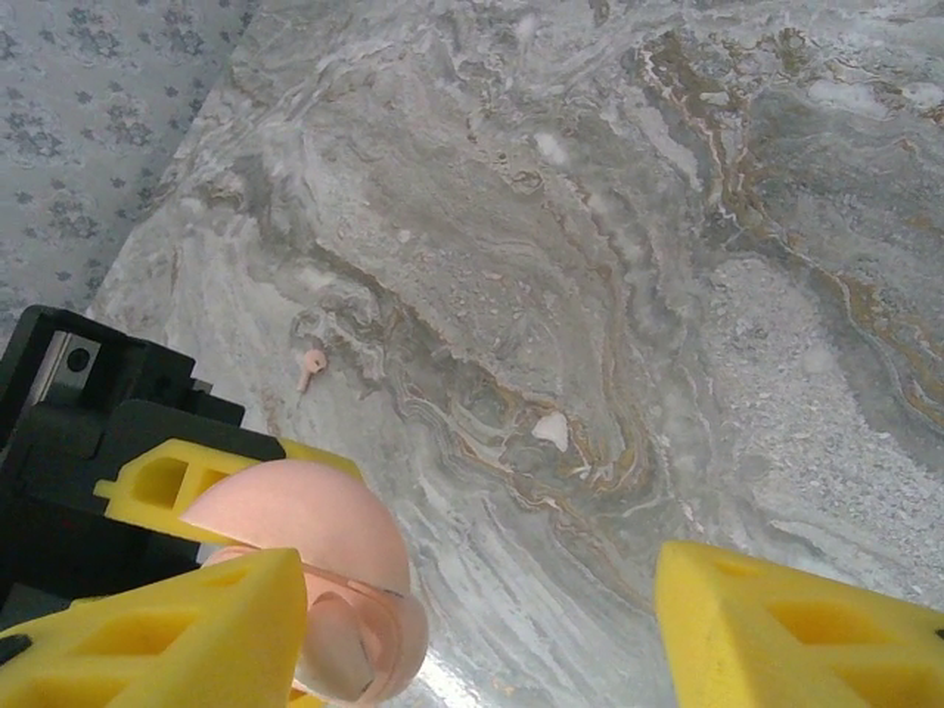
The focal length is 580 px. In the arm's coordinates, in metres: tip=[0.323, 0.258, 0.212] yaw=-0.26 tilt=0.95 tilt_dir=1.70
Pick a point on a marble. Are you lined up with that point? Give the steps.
Marble: at (608, 257)
Spot straight below the gripper: (691, 588)
Offset right in the image ≈ -0.015 m
Offset up in the image ≈ 0.171 m
Image right, in the arm's axes = (cos(yaw), sin(yaw)) = (cos(-0.26), sin(-0.26)) = (0.966, -0.257)
Image up, in the arm's axes = (-sin(yaw), cos(yaw)) = (0.257, 0.966)
Move = offset right * image right + offset up * image up = -0.015 * (0.966, -0.257) + 0.171 * (0.257, 0.966) = (0.029, 0.169) m
Target = tip + move = (0.323, 0.258) + (0.029, 0.169) = (0.352, 0.427) m
Length of the move = sqrt(0.029^2 + 0.169^2) = 0.171 m
Lined up (within 0.02 m)? 0.171 >= 0.02, so no
